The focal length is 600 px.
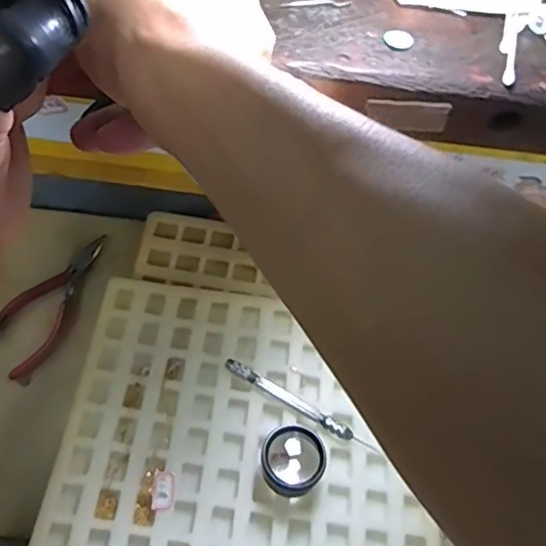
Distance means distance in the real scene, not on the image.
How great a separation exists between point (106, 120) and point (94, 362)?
234 mm

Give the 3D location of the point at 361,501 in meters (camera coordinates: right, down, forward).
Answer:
(0.058, 0.152, 0.419)

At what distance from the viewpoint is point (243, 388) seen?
0.450 meters

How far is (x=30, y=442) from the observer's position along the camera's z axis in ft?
1.591

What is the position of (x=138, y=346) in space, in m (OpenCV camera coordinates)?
(-0.103, 0.055, 0.460)

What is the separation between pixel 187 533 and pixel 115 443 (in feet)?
0.255

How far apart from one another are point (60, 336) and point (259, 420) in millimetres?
189

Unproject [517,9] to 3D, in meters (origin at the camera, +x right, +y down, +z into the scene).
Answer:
(0.137, -0.149, 0.337)

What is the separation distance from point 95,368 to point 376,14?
31.0cm

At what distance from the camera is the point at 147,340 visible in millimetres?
463

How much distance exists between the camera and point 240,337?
472 mm

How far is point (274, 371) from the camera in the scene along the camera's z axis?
0.460 meters

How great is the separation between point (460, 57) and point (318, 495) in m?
0.291

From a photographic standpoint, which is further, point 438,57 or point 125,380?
point 125,380

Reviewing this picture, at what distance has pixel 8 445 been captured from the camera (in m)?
0.479

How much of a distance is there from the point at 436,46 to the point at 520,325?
0.792 feet

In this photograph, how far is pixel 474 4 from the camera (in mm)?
339

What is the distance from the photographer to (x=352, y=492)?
422 mm

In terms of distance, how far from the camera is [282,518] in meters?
0.408
